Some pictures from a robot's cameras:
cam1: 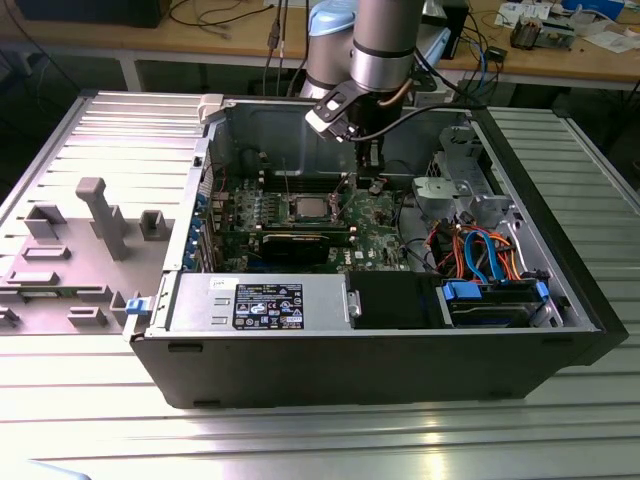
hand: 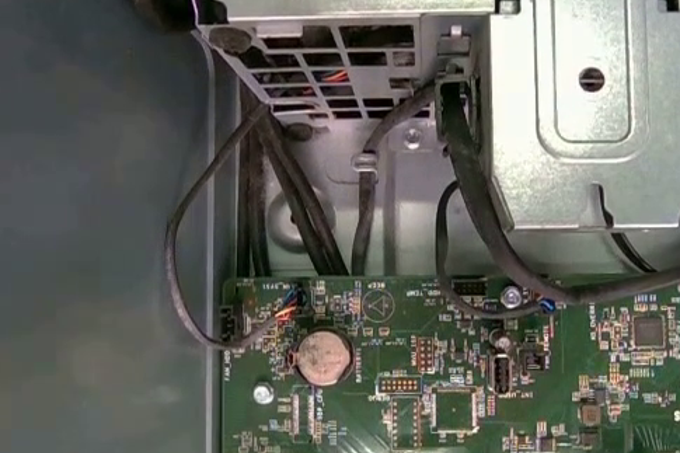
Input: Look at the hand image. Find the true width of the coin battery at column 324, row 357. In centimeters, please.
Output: 2.1 centimetres.
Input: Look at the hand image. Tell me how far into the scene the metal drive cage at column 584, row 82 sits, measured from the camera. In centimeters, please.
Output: 13.2 centimetres.
